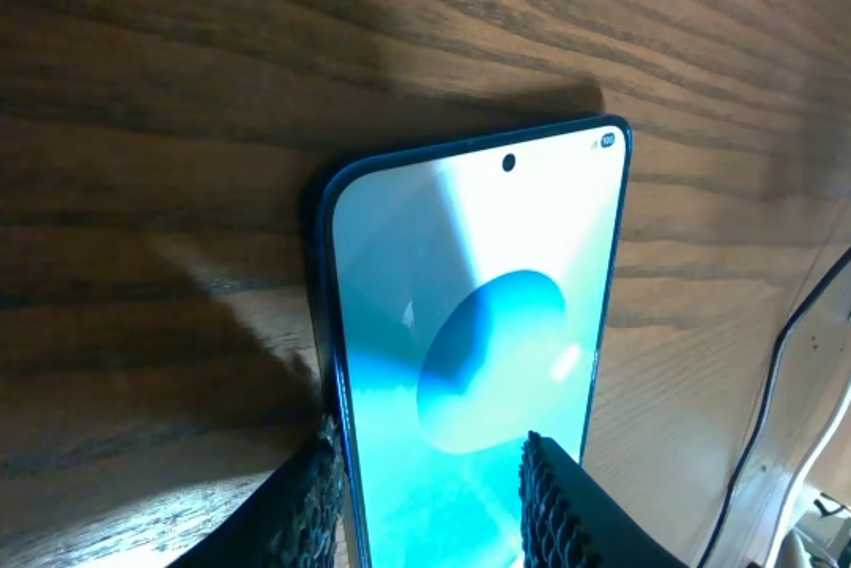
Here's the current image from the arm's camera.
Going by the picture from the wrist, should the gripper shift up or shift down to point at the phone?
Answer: up
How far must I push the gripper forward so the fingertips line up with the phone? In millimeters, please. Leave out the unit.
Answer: 15
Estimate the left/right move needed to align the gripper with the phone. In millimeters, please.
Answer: 5 to the right
